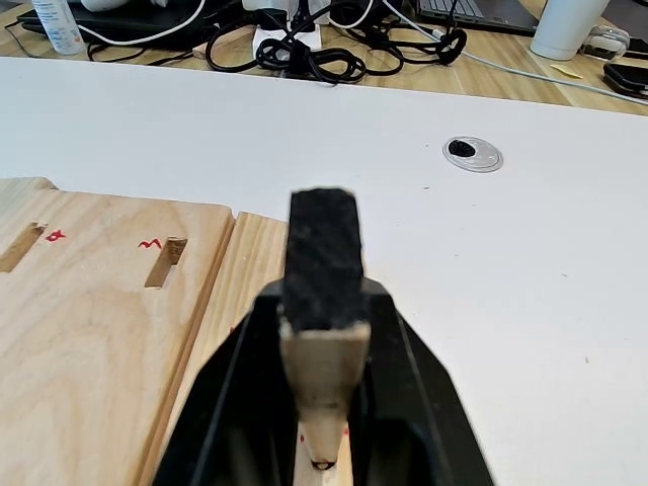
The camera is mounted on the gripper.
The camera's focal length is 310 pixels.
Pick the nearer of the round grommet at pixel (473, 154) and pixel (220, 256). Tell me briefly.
Depth-wise, of the round grommet at pixel (473, 154) and pixel (220, 256), the nearer is pixel (220, 256).

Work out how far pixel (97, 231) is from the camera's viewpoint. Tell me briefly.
Pixel (97, 231) lies at roughly 7.3 inches from the camera.

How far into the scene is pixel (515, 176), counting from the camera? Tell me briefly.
Relative to the camera, pixel (515, 176) sits at a depth of 11.3 inches.

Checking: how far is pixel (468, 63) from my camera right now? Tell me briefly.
In this image, the depth of pixel (468, 63) is roughly 18.1 inches.

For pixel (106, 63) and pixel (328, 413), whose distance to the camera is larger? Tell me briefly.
Between pixel (106, 63) and pixel (328, 413), the more distant from the lens is pixel (106, 63).

